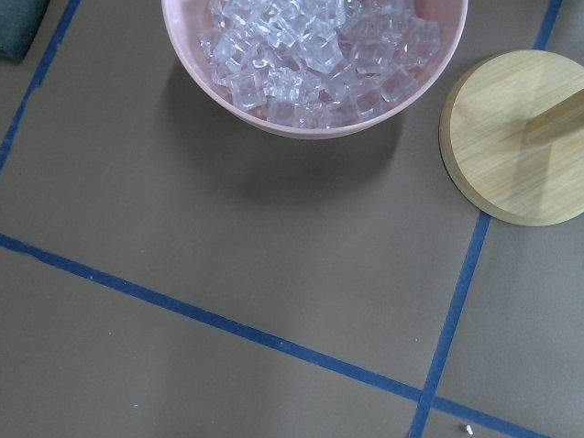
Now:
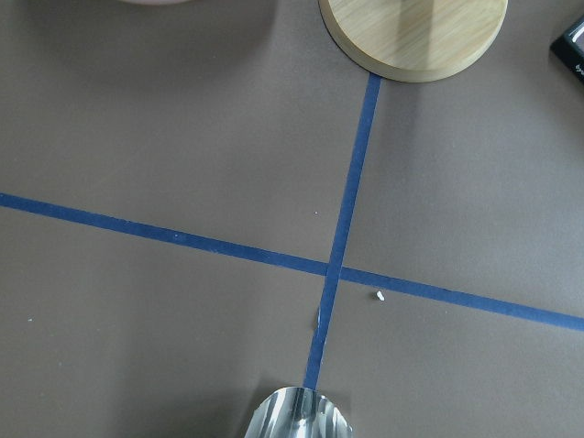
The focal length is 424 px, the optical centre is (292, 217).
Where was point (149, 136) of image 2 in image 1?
[268, 245]
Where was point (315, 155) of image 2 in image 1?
[421, 283]
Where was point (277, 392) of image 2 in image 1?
out of view
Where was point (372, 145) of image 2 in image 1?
[476, 280]
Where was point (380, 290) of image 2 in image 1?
[469, 424]
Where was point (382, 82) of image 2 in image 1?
[491, 221]
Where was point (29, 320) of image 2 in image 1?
[135, 405]
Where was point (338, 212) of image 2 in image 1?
[437, 341]
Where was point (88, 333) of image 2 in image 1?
[188, 426]
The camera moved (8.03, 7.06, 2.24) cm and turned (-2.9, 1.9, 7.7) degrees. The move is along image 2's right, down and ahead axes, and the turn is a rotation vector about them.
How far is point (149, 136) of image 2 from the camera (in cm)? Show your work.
Same point in image 1: (268, 245)
Lens distortion: small
Without the rotation = (268, 245) rotated by (2.9, -1.9, -7.7) degrees = (257, 228)
Shift in x = 257 − 149 = 108 px
Pixels from centre = 257 − 292 = -35 px
Depth = (focal length × move right − pixels from centre × move ahead) ÷ shift = (424 × 8.03 − (-35) × 2.24) ÷ 108 = (3404.72 − (-78.4)) ÷ 108 = 3483.12 ÷ 108 = 32.3 cm
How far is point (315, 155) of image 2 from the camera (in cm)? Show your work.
Same point in image 1: (421, 283)
Lens distortion: small
Without the rotation = (421, 283) rotated by (2.9, -1.9, -7.7) degrees = (411, 244)
Shift in x = 411 − 315 = 96 px
Pixels from centre = 411 − 292 = 119 px
Depth = (focal length × move right − pixels from centre × move ahead) ÷ shift = (424 × 8.03 − 119 × 2.24) ÷ 96 = (3404.72 − 266.56) ÷ 96 = 3138.16 ÷ 96 = 32.7 cm
